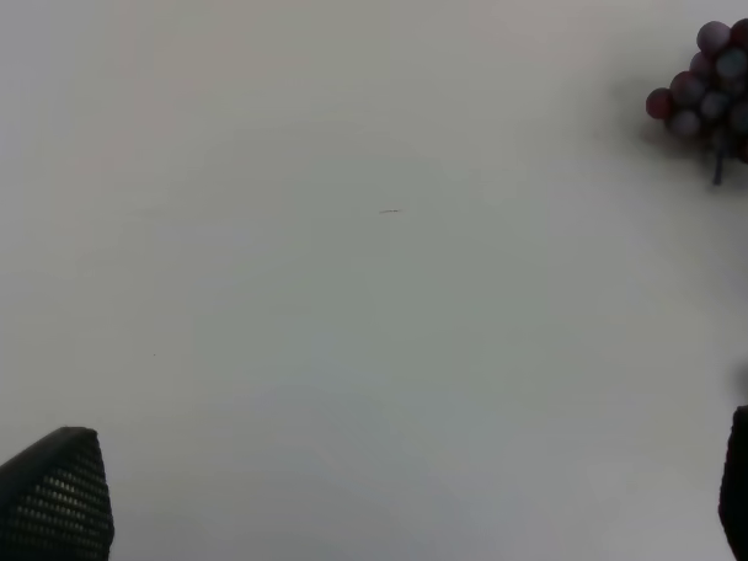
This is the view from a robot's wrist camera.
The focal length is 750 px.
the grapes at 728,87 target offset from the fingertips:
20 cm to the right / 1 cm up / 35 cm forward
